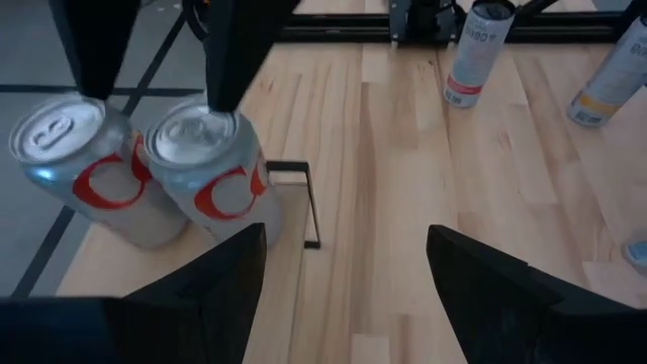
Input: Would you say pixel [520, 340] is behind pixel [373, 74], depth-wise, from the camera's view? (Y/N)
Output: N
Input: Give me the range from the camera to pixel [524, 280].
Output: 0.068 m
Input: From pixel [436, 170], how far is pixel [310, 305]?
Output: 0.261 m
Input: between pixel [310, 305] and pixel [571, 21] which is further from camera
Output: Pixel [571, 21]
